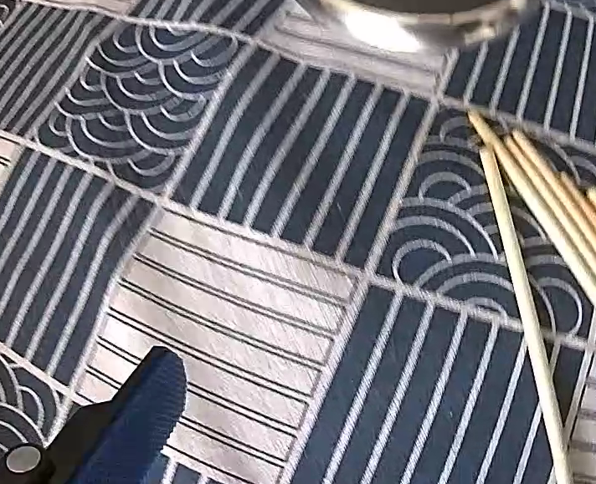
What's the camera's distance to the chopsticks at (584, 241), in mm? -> Roughly 151 mm from the viewpoint.
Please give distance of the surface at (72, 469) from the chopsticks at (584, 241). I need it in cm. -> It's about 15.7 cm.
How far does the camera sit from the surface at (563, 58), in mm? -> Maybe 181 mm.
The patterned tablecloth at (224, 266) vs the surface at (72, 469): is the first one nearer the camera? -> No
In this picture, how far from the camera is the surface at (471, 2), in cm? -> Around 17.7 cm.
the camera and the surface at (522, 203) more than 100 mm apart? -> Yes
